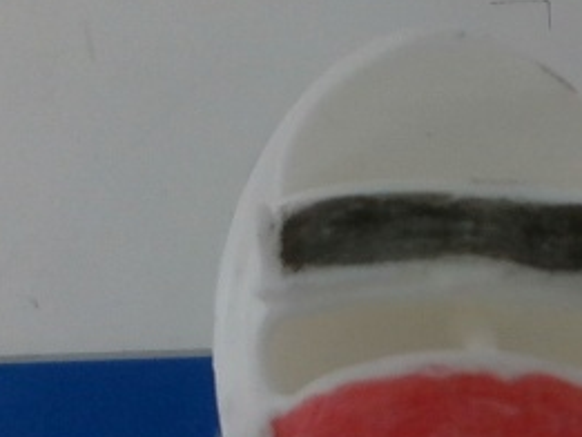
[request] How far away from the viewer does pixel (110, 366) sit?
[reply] 24.3cm
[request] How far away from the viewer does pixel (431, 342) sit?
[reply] 10.8cm
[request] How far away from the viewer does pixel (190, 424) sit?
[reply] 23.9cm
